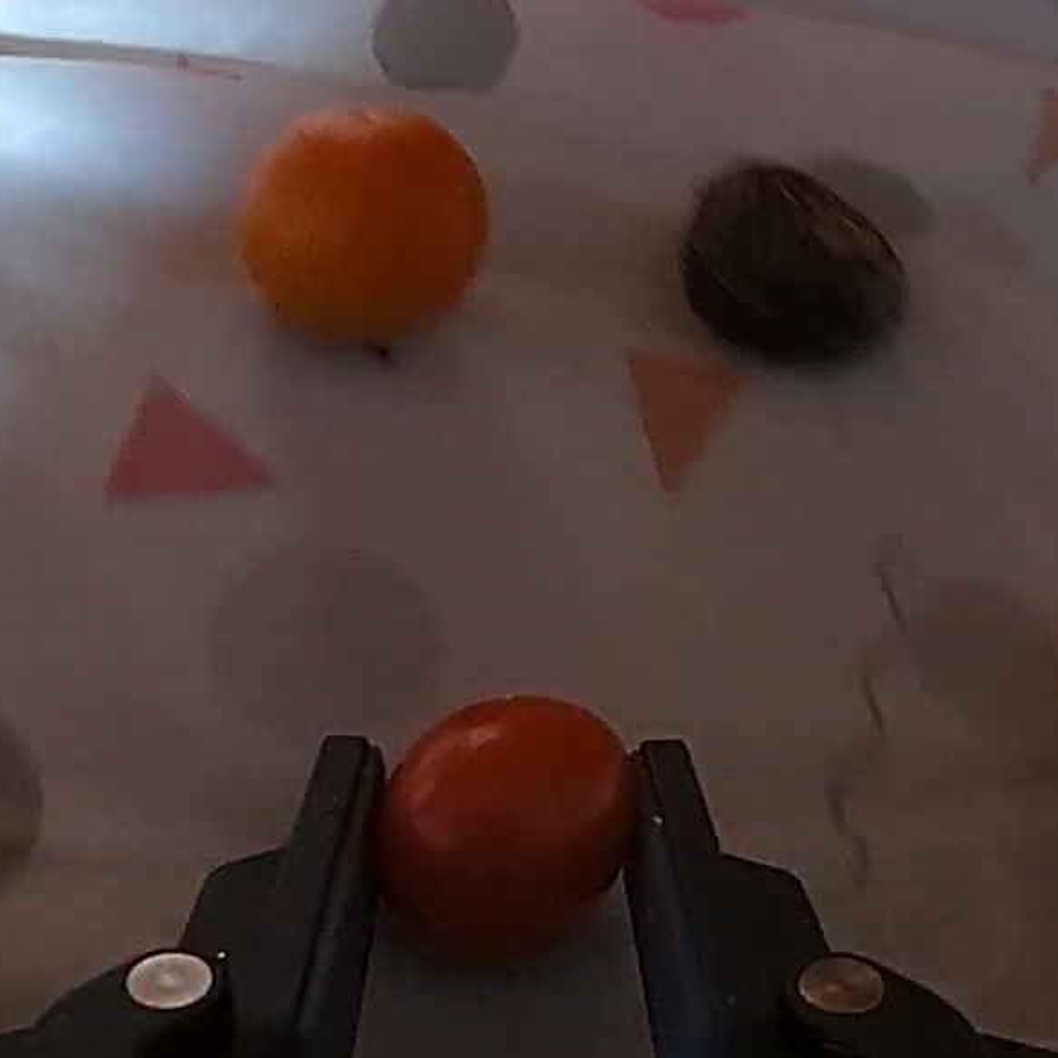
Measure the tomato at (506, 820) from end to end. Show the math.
Physical size ≈ 2.9 cm
Edges: (413, 934), (593, 716)
Apparent size = √((593 − 413)² + (934 − 716)²) = 283 px
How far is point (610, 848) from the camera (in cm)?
10.6
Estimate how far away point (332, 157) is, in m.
0.16
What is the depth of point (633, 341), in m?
0.19
